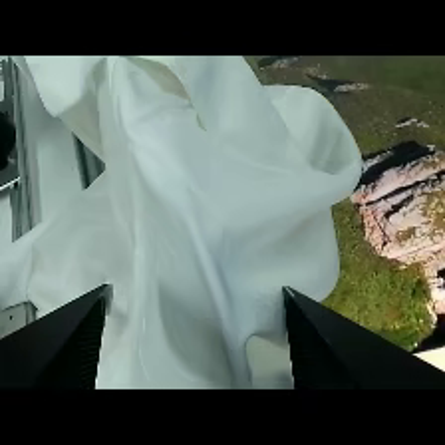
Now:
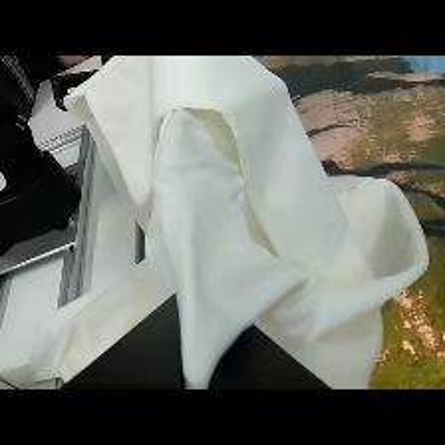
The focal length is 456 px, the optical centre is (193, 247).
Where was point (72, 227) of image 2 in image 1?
[12, 164]
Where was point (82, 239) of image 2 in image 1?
[25, 175]
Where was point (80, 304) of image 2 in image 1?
[36, 233]
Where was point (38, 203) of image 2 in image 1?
out of view
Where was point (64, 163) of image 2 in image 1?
out of view
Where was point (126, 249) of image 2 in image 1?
[71, 179]
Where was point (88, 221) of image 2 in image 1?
[27, 158]
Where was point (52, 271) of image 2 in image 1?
[0, 209]
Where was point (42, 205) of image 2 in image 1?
out of view
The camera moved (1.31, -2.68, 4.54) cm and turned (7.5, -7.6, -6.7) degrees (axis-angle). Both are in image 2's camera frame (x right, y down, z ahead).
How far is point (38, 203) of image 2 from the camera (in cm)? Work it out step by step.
Same point in image 1: out of view, so can't triangulate
Estimated depth ≈ 63.5 cm
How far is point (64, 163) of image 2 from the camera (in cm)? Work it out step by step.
Same point in image 1: out of view, so can't triangulate
Estimated depth ≈ 81.2 cm
